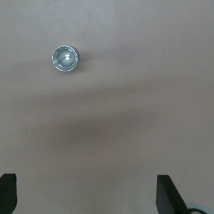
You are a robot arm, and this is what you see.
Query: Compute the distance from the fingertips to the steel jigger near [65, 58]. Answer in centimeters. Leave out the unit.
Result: 39.4
